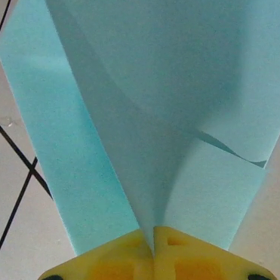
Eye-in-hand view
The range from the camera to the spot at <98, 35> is 11.4 cm.
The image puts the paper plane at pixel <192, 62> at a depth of 11.1 cm.
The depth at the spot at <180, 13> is 11.3 cm.
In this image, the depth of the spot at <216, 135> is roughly 10.7 cm.
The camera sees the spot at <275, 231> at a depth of 9.5 cm.
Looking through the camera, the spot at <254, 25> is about 10.4 cm away.
